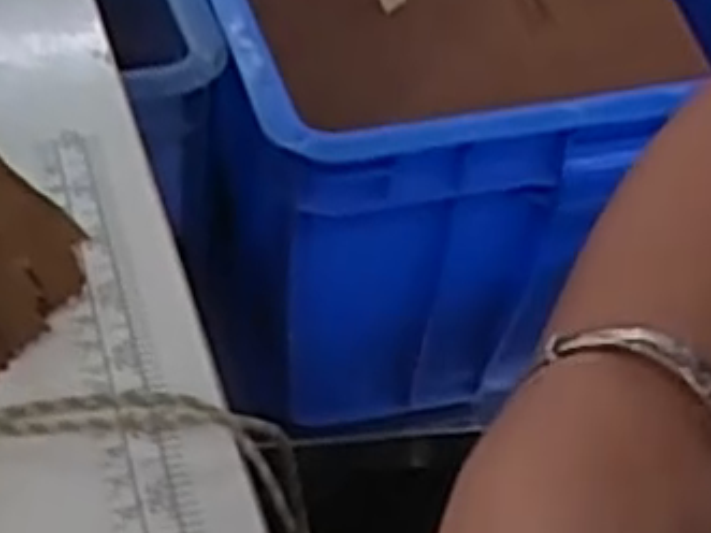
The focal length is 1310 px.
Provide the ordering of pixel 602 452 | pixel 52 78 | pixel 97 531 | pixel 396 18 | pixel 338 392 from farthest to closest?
pixel 396 18 → pixel 338 392 → pixel 52 78 → pixel 97 531 → pixel 602 452

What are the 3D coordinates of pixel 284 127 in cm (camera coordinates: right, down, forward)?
(-3.0, -5.8, 55.7)

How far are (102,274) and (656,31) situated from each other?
0.465 metres

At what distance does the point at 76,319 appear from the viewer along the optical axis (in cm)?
37.3

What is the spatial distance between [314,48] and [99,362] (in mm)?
526

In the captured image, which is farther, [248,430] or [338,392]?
[338,392]

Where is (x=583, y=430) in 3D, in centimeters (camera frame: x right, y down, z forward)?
(5.0, 3.6, 29.6)

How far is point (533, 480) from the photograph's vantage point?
0.942 feet

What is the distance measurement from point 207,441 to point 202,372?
0.030m

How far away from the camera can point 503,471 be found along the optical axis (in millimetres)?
288

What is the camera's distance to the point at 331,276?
0.614 metres

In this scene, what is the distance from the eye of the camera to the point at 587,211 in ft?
2.025

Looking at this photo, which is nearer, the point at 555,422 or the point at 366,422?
the point at 555,422

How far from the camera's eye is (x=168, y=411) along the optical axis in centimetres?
34.6

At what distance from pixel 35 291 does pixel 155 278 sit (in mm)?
38

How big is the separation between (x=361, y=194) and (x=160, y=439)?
0.247m

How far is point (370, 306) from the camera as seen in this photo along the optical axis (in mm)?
636

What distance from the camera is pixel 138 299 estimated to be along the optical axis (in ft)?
1.260

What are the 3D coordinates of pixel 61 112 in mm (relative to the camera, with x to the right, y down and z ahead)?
(-100, -53, 443)

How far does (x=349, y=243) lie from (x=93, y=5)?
0.556 feet

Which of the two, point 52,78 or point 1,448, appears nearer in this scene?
point 1,448

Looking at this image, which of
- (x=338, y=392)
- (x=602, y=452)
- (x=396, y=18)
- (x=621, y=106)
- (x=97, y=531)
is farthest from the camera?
(x=396, y=18)

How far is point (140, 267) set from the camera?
0.392 metres
